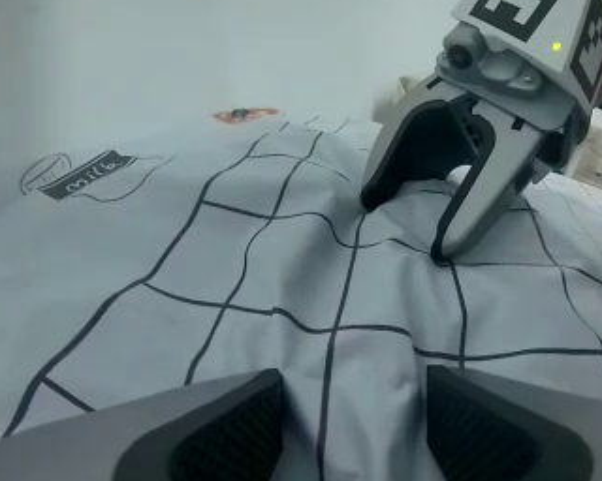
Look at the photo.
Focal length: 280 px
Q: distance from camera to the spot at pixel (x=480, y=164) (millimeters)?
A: 135 millimetres
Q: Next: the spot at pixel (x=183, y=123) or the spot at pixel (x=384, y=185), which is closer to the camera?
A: The spot at pixel (x=384, y=185)
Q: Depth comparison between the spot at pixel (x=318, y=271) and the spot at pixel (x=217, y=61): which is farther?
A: The spot at pixel (x=217, y=61)
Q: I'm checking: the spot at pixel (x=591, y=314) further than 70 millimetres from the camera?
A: Yes
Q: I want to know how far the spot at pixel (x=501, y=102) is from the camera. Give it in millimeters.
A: 131 millimetres
